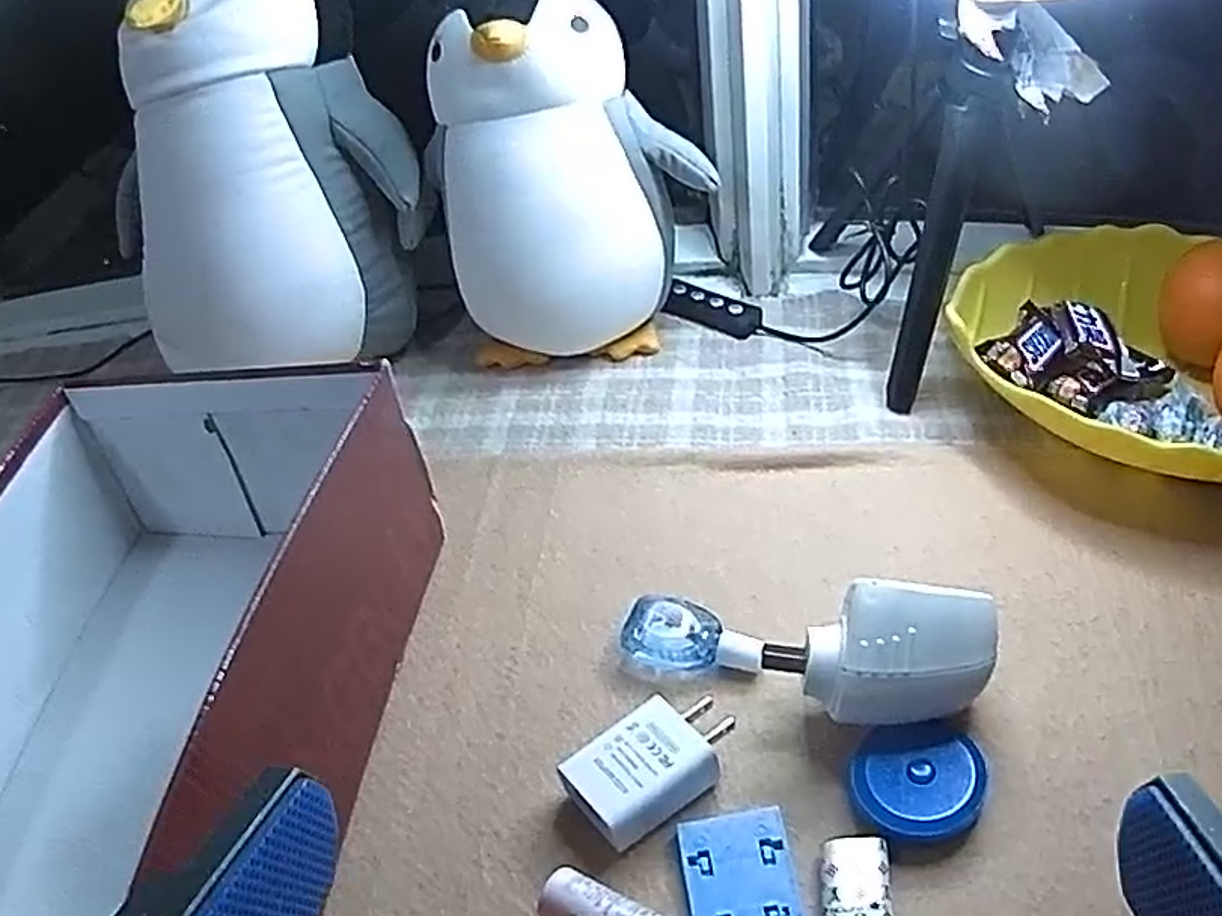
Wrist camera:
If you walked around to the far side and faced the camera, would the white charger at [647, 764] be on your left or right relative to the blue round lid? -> right
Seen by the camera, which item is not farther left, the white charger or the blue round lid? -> the blue round lid
